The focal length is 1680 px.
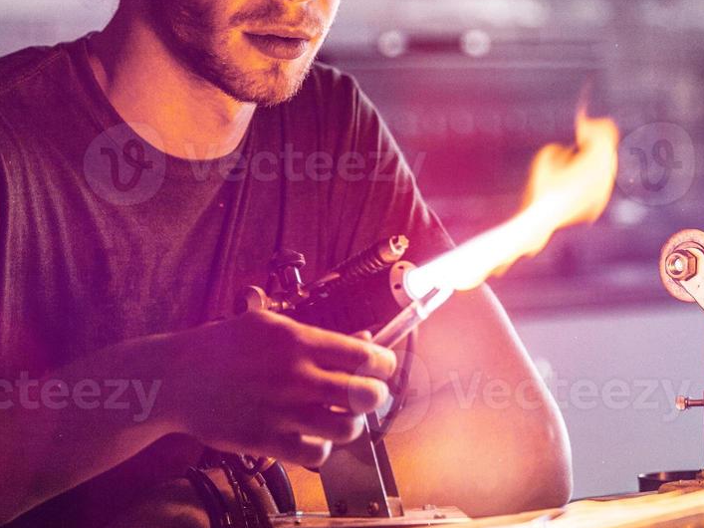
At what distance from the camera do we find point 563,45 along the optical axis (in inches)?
130

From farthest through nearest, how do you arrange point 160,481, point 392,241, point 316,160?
point 316,160 > point 160,481 > point 392,241

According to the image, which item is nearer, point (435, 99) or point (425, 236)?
point (425, 236)

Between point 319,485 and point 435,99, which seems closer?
point 319,485

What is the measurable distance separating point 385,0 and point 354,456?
6.59 feet

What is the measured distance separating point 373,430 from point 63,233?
43 cm

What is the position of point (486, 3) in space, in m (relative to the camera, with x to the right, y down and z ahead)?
(0.26, -0.51, 3.29)

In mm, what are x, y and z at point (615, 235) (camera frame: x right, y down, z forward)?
(514, -55, 3256)

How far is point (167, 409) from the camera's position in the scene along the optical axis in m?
1.26

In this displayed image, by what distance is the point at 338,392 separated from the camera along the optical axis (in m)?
1.15

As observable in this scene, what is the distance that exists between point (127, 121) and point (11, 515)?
43cm

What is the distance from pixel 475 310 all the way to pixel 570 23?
1.78 m

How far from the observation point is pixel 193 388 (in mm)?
1233

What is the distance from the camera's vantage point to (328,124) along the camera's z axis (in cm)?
178

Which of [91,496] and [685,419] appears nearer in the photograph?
[91,496]

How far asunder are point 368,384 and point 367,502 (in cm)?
18

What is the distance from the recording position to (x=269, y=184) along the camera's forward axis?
1709 mm

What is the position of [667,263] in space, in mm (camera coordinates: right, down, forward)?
(269, 0, 1425)

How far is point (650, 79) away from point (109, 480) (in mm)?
2215

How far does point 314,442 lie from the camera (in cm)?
119

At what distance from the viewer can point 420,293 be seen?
1.27m

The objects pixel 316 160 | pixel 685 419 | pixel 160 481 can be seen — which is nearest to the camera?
pixel 160 481

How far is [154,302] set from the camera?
1628 mm
